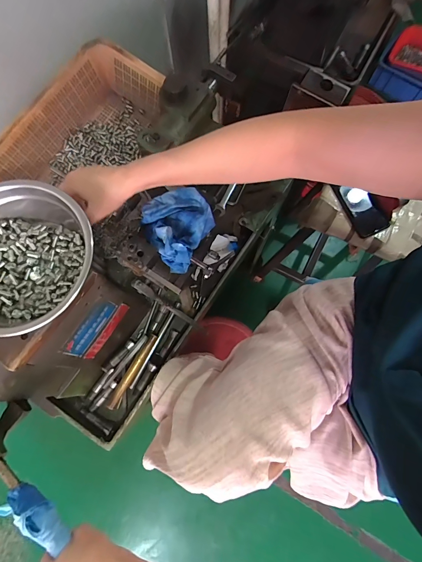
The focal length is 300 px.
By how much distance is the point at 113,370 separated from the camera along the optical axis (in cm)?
61.2

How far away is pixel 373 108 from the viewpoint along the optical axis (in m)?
0.278

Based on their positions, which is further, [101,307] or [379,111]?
[101,307]

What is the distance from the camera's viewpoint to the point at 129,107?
28.61 inches

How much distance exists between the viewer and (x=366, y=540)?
116.8 cm

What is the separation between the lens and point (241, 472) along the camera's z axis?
37.8 centimetres

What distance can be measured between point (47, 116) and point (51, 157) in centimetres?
8.7

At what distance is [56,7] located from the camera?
3.512 feet

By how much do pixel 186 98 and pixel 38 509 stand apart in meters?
0.592

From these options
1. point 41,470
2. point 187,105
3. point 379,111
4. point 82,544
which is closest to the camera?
point 379,111

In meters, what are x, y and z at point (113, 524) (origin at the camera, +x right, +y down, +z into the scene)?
(-0.388, 0.975, 1.204)

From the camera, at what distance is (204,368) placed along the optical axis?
20.22 inches

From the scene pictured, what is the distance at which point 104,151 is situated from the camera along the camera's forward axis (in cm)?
68.2

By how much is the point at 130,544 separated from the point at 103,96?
60.26 inches

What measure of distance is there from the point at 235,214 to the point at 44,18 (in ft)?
3.756

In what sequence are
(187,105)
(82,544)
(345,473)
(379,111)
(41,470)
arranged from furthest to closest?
1. (41,470)
2. (187,105)
3. (345,473)
4. (82,544)
5. (379,111)

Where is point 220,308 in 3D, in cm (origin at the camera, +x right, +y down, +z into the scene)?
(4.3, 12.3, 132.9)

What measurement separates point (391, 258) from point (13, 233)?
72.3cm

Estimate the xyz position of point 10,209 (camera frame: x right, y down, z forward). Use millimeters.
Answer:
(-251, -90, 377)

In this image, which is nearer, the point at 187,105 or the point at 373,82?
the point at 187,105

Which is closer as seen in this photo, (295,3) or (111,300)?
(111,300)

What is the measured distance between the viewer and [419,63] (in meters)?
1.365

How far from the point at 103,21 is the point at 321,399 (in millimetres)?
1420
